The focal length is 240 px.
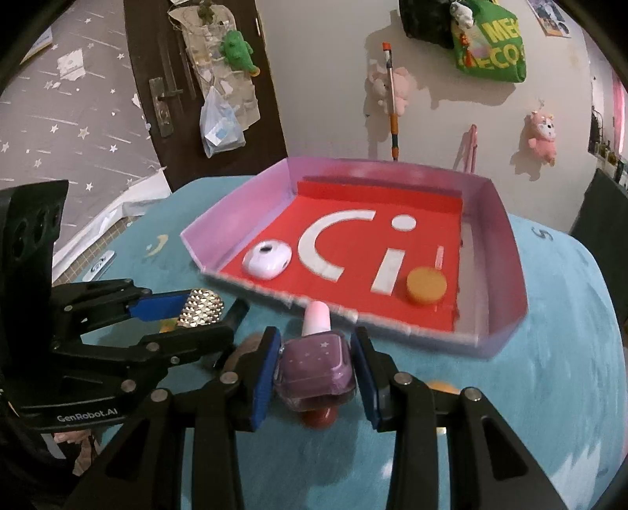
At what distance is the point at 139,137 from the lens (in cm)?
54.0

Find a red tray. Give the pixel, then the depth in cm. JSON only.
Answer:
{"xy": [506, 275], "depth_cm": 15.4}

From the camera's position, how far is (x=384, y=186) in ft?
1.04

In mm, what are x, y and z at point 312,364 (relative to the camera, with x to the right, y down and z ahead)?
(-1, 40, 100)

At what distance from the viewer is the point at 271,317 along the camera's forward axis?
8.79 inches

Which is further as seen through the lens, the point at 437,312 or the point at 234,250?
the point at 234,250

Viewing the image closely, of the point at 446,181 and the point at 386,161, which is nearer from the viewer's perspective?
the point at 446,181

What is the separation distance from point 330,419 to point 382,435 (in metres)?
0.04

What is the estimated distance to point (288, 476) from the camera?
0.12 meters

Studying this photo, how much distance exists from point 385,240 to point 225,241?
0.20 meters

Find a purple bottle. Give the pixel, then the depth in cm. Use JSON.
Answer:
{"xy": [316, 363], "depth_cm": 10.0}

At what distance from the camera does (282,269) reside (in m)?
0.25

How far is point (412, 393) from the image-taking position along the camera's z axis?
64 mm

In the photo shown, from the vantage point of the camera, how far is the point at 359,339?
0.330ft

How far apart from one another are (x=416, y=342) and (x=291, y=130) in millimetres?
1429

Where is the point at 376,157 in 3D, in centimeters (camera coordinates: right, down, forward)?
(33.5, -61.5, 115.4)

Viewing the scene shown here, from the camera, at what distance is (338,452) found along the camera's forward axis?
129 millimetres

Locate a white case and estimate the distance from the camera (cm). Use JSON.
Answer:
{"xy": [267, 261], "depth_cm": 24.0}

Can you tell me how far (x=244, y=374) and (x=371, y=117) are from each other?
1278mm

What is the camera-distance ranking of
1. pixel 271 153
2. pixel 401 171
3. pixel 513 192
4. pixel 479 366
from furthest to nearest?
pixel 271 153
pixel 513 192
pixel 401 171
pixel 479 366
